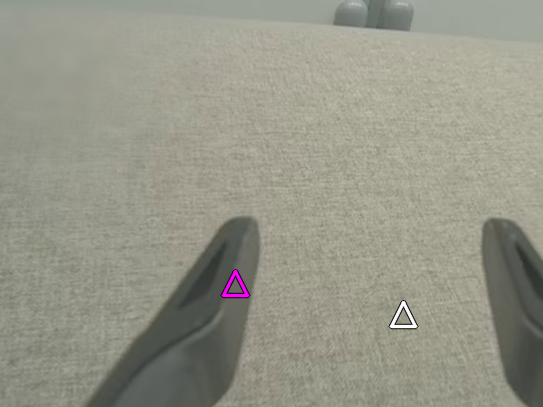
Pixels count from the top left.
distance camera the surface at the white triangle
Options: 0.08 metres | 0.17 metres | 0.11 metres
0.17 metres

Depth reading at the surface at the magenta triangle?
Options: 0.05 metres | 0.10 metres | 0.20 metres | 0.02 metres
0.10 metres

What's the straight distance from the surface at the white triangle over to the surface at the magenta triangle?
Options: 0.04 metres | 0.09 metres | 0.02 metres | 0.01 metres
0.09 metres

